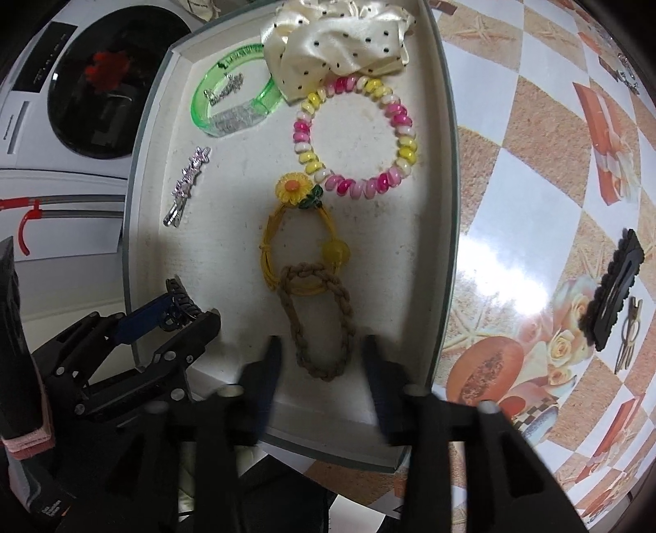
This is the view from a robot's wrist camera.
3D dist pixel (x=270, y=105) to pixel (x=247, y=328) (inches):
5.5
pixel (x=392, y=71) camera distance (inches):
4.0
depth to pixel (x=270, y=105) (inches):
4.9
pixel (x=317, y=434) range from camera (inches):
5.1
